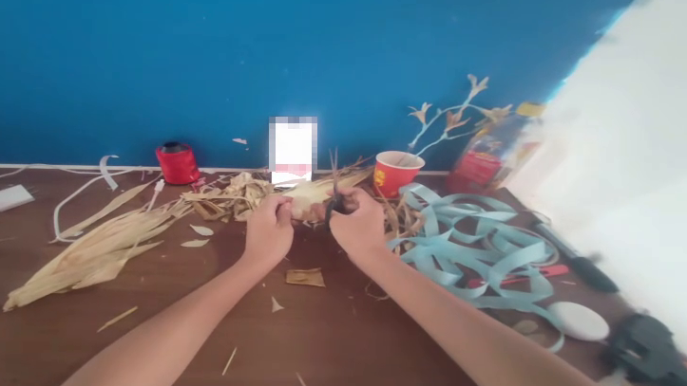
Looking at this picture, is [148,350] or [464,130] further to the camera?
[464,130]

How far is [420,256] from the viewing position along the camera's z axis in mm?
437

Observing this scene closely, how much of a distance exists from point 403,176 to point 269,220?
25.9 centimetres

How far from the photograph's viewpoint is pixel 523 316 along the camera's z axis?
15.94 inches

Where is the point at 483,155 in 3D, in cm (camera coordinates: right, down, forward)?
(20.5, -7.8, 52.4)

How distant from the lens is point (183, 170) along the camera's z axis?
473 mm

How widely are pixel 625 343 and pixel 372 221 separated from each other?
0.939 ft

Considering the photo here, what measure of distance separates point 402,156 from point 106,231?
0.484m

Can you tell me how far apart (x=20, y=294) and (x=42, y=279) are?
29 millimetres

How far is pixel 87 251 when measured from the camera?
31.8cm

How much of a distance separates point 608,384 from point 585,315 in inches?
3.14

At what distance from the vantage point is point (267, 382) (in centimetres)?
27.3

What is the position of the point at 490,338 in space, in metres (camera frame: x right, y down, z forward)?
(0.126, 0.173, 0.307)

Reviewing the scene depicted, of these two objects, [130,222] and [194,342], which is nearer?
[194,342]

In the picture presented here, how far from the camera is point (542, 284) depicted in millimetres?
427

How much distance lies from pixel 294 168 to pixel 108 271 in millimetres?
336

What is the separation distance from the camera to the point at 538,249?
0.451 metres

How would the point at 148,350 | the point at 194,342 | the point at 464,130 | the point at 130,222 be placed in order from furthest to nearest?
the point at 464,130 → the point at 130,222 → the point at 194,342 → the point at 148,350

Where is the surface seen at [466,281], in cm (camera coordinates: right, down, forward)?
(14.6, 14.5, 41.9)

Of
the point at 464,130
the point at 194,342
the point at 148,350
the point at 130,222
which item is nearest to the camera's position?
the point at 148,350

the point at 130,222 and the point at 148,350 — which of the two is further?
the point at 130,222

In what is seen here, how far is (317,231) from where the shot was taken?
0.458 metres

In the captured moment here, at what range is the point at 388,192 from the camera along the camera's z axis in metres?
0.542
